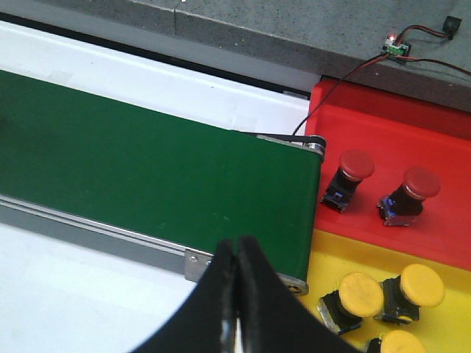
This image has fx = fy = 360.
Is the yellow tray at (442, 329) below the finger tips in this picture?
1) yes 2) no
1) yes
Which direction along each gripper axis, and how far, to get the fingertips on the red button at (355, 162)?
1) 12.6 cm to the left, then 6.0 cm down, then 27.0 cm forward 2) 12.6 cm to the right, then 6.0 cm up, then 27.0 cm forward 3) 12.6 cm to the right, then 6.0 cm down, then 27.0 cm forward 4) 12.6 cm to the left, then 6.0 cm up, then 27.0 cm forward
3) 12.6 cm to the right, then 6.0 cm down, then 27.0 cm forward
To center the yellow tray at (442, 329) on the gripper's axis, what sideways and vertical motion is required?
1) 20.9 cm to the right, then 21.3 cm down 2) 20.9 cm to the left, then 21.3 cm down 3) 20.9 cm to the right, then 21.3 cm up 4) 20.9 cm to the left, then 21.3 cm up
1) 20.9 cm to the right, then 21.3 cm down
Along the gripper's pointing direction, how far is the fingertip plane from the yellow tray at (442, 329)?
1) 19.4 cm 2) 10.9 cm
1) 19.4 cm
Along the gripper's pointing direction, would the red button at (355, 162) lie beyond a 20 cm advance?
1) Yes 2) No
1) Yes
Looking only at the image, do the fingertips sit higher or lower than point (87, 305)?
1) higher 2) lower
1) higher
